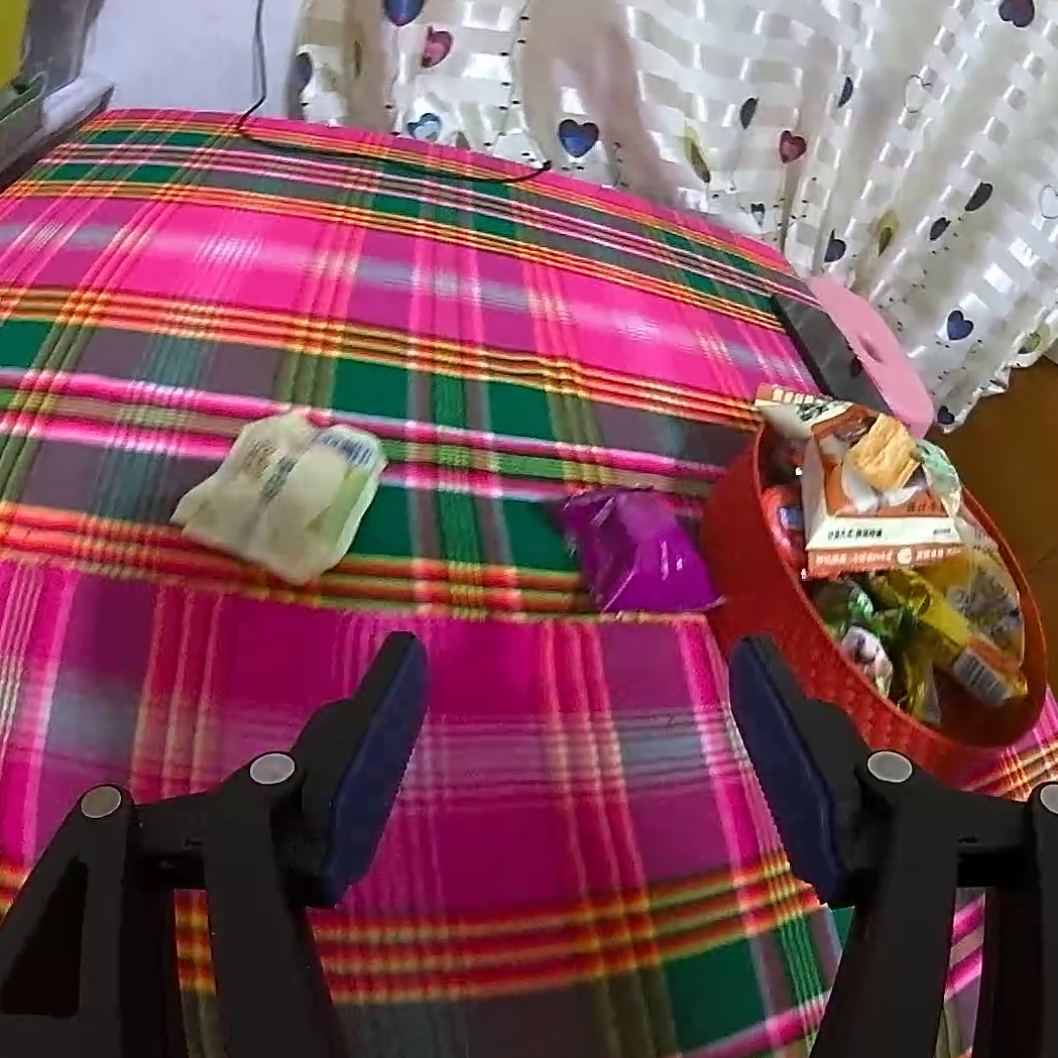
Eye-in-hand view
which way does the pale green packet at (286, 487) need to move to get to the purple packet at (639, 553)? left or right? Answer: right
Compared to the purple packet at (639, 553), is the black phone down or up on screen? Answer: up
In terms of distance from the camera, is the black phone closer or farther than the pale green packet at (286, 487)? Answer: farther
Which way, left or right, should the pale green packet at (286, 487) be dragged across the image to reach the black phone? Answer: right
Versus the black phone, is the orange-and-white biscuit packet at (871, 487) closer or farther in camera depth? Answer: closer
